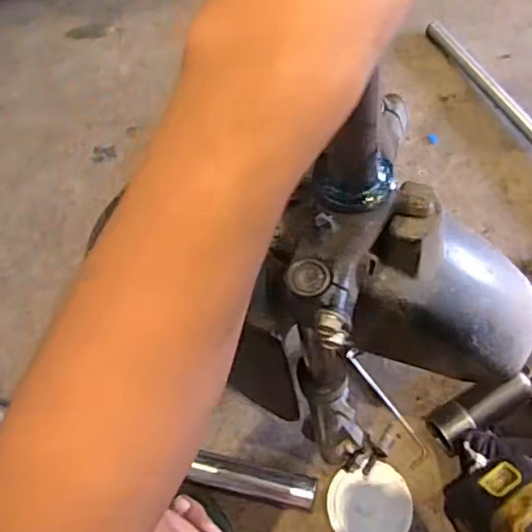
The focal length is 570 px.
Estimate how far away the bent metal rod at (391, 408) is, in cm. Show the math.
Opposite edges: (346, 349), (424, 455)
Physical size ~ 17.2 cm
Apparent size = sqrt((424 - 346)**2 + (455 - 349)**2) = 132 px
Depth = focal length * physical size / apparent size = 570 * 17.2 / 132 = 74.3 cm
